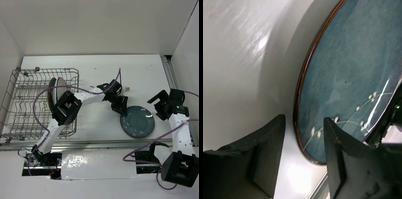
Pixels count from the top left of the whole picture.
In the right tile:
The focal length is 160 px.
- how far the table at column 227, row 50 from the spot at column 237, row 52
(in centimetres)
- They're about 0.6 cm apart.
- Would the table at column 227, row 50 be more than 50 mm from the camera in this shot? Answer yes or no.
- yes
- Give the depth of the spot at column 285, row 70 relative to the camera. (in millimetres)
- The depth is 136 mm.
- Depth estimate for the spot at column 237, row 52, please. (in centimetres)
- Somewhere near 10.6 cm.
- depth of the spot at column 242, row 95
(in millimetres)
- Close to 120 mm.
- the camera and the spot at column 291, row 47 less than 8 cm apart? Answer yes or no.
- no
